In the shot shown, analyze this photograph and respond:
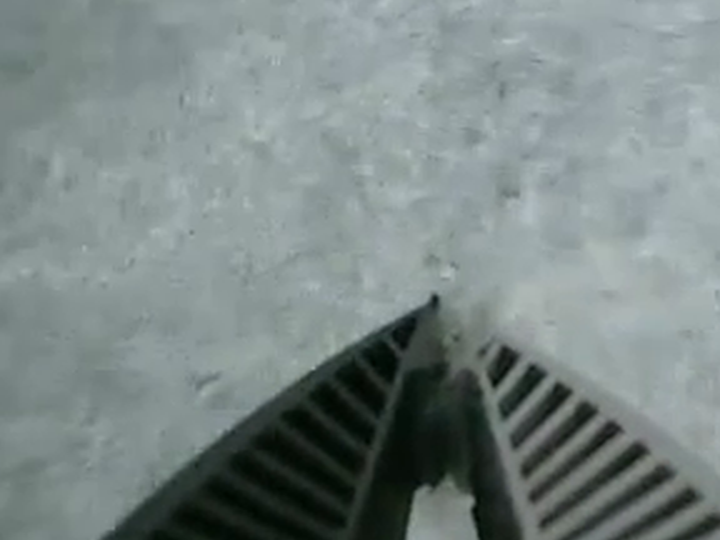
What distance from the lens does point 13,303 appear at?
0.334 metres

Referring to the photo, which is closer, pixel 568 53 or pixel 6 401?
pixel 568 53

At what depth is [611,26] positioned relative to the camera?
29.1cm

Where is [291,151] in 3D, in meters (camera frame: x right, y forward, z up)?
(-0.019, 0.314, 0.033)

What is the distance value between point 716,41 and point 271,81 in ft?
0.402

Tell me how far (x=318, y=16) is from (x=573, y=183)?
8.6 centimetres

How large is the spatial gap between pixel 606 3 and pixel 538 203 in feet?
0.186

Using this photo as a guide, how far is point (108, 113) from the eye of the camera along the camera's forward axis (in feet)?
1.081

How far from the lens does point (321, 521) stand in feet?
0.336

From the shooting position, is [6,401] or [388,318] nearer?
[388,318]

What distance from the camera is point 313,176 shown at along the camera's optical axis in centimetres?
31.2

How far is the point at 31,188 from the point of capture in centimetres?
33.5

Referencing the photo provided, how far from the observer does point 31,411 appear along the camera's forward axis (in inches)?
13.03

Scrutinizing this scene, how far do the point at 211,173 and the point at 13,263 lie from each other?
62mm

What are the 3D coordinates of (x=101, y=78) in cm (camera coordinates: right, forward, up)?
(-7.3, 33.1, 5.5)

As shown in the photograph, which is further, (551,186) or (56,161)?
(56,161)

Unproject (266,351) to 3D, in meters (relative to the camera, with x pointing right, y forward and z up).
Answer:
(-0.025, 0.313, -0.022)

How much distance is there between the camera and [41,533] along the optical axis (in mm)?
328

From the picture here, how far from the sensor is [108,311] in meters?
0.326

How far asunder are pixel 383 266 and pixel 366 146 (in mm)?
33

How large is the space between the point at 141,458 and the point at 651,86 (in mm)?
170
